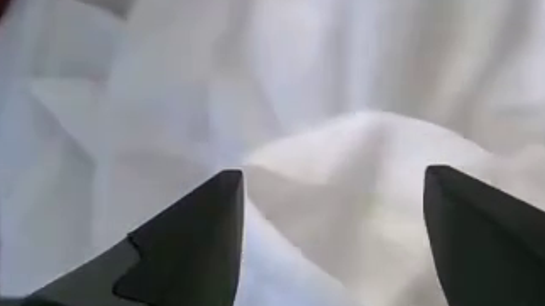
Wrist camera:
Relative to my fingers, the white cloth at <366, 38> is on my right.
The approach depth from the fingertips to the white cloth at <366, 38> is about 85 millimetres.
